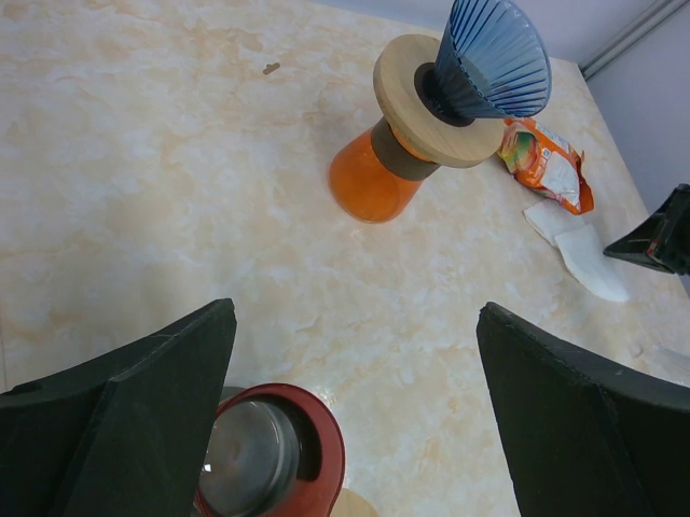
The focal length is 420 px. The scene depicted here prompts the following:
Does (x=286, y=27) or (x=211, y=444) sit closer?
(x=211, y=444)

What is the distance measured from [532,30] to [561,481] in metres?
0.31

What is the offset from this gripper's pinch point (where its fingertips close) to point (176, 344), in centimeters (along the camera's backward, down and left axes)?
(4.6, 0.2, 4.4)

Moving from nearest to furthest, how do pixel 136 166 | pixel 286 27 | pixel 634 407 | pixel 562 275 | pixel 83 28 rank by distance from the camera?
1. pixel 634 407
2. pixel 136 166
3. pixel 83 28
4. pixel 286 27
5. pixel 562 275

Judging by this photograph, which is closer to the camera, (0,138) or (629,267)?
(0,138)

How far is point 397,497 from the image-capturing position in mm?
347

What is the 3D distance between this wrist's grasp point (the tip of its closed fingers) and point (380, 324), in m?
0.25

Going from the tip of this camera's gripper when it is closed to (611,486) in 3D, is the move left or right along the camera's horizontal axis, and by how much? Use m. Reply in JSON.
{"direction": "right", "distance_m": 0.043}

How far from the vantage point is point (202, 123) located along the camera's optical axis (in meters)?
0.39

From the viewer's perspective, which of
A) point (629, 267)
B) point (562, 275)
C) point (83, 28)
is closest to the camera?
point (83, 28)

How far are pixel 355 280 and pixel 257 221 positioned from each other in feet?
0.35

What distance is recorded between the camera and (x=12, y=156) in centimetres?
31.0

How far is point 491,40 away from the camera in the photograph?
1.024 ft

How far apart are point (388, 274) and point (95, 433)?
36.1cm

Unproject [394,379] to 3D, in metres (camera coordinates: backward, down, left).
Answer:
(-0.384, 0.110, -0.040)

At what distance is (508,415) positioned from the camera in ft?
0.39

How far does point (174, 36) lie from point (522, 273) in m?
0.46

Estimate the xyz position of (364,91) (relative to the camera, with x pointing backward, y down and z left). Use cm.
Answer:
(-50.1, -20.1, -1.7)

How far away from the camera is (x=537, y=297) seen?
1.663 ft

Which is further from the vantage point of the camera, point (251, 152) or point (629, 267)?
point (629, 267)

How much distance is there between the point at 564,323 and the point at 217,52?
1.639 ft

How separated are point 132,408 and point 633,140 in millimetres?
925

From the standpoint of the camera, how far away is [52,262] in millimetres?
297

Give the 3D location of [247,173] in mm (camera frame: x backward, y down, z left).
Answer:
(-392, -79, 96)

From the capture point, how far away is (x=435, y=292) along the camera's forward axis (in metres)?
0.44

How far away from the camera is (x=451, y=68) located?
27.3cm

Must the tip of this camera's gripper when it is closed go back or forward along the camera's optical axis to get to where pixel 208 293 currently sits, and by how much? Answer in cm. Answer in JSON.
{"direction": "forward", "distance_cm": 18.9}
